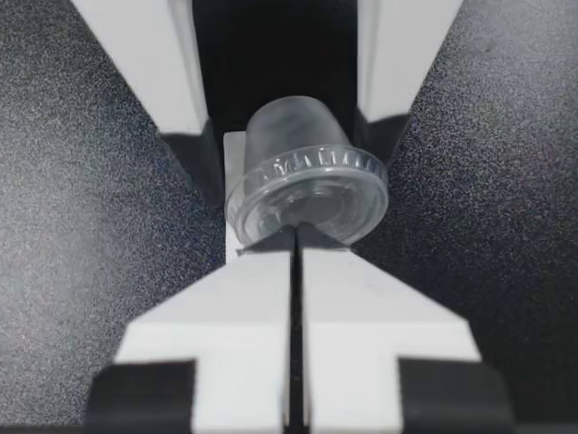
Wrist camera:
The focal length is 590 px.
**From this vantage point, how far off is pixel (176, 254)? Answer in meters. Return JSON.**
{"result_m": 0.18}

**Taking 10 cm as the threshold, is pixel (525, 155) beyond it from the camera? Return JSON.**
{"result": true}

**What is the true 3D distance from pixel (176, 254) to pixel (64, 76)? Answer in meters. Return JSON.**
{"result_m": 0.07}

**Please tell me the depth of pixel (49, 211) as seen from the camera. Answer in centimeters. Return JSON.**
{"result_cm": 19}

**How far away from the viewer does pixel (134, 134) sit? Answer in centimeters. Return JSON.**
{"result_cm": 19}

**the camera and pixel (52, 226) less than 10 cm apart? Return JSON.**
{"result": false}

